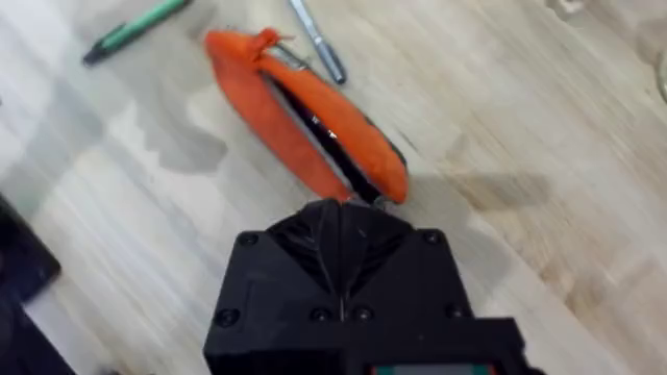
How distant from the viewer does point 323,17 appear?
1.300ft

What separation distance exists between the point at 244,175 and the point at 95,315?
0.234 m

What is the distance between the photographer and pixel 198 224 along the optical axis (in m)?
0.413

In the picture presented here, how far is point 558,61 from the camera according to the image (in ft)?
1.210

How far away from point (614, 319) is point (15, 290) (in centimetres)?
62.8

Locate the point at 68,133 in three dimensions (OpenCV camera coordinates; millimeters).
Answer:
(-306, -55, 431)

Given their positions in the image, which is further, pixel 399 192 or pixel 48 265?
pixel 48 265

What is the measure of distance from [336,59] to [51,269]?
389 mm

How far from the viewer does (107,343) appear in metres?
0.426

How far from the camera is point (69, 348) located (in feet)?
1.414

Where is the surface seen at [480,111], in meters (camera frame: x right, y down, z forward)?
(0.141, -0.070, 0.377)

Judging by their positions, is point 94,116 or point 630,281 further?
point 94,116

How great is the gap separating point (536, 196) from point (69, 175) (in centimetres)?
50.1

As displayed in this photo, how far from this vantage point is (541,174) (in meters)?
0.371

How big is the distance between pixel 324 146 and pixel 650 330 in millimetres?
355

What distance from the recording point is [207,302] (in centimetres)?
41.2

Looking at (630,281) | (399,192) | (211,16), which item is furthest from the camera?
(211,16)

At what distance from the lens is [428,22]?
38.3cm

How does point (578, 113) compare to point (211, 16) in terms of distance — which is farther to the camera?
point (211, 16)

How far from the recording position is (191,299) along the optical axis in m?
0.414

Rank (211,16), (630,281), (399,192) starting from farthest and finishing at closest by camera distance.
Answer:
(211,16)
(630,281)
(399,192)

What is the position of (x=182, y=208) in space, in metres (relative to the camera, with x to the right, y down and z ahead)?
(-0.169, 0.029, 0.415)

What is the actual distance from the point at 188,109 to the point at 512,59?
339mm
